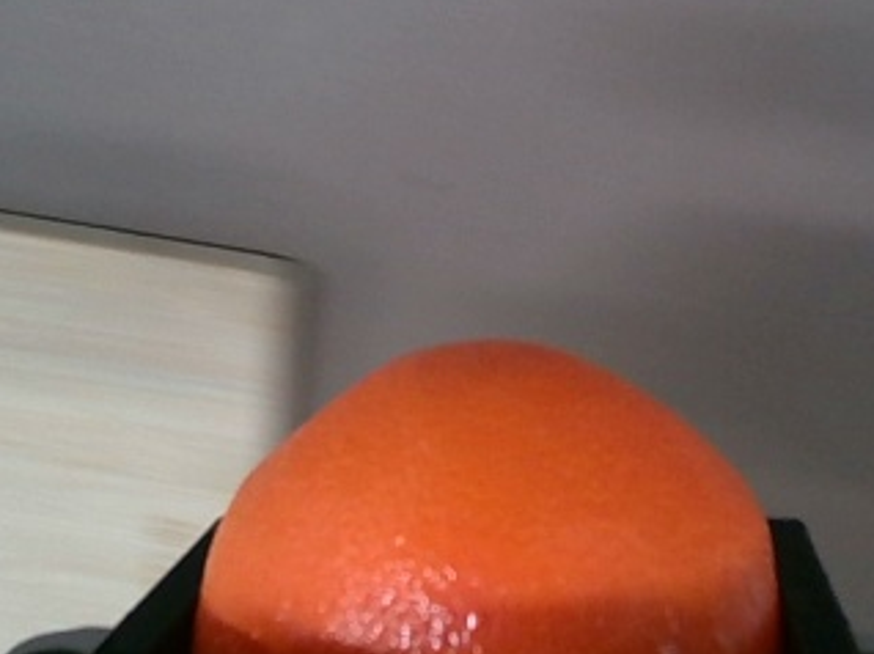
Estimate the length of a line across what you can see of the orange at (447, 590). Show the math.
Real size ~ 6.6 cm
Endpoints: (202, 590), (776, 590)
Apparent size = 776 - 202 = 574 px
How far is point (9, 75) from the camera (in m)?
0.305
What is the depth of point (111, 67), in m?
0.303
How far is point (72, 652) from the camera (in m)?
0.111
